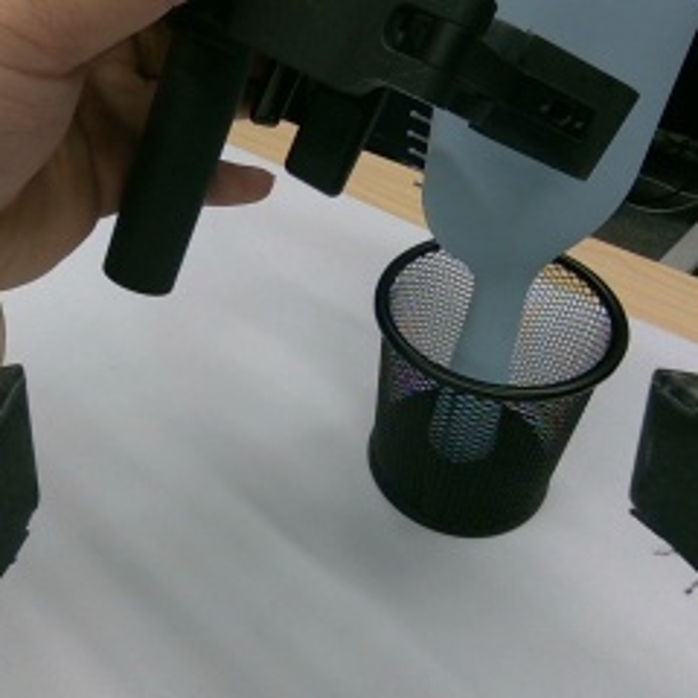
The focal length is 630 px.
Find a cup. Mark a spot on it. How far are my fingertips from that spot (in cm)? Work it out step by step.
Where the fingertips would meet: at (325, 385), depth ≈ 11.2 cm
Cup: at (469, 437), depth ≈ 22.8 cm
Ahead = object depth - fingertip depth = 22.8 - 11.2 = 11.6 cm
Right of the fingertips ≈ 6.1 cm
Down from the fingertips ≈ 2.6 cm
Distance = sqrt(ahead^2 + right^2 + down^2) = sqrt(11.6^2 + 6.1^2 + 2.6^2) = 13.4 cm
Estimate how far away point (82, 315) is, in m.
0.387
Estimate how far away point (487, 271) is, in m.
0.221
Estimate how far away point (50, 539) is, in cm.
27.9
